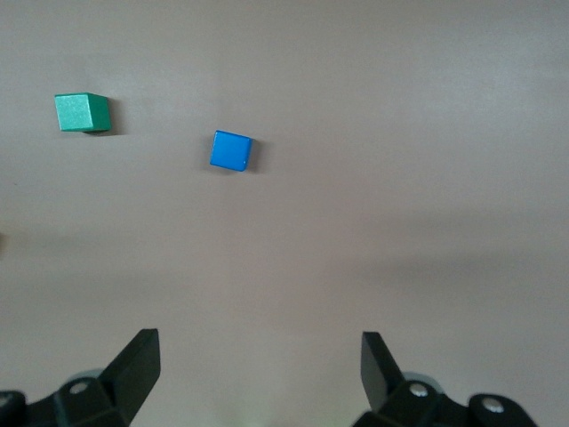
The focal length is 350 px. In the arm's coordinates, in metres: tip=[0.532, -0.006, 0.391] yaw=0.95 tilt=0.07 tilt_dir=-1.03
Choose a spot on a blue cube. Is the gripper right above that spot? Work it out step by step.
Blue cube: pixel (231, 151)
Spot straight below the gripper: (283, 209)
Error right in the picture: about -0.072 m
Error up in the picture: about 0.091 m
Picture right, in the arm's axes = (cos(yaw), sin(yaw)) = (cos(0.95), sin(0.95)) = (0.582, 0.813)
Picture up, in the arm's axes = (-sin(yaw), cos(yaw)) = (-0.813, 0.582)
Move = error right * picture right + error up * picture up = -0.072 * (0.582, 0.813) + 0.091 * (-0.813, 0.582) = (-0.116, -0.006) m
Goal = tip + move = (0.532, -0.006) + (-0.116, -0.006) = (0.416, -0.012) m
Distance to move = sqrt((-0.116)^2 + (-0.006)^2) = 0.116 m
Lined up (within 0.02 m)? 0.116 >= 0.02, so no
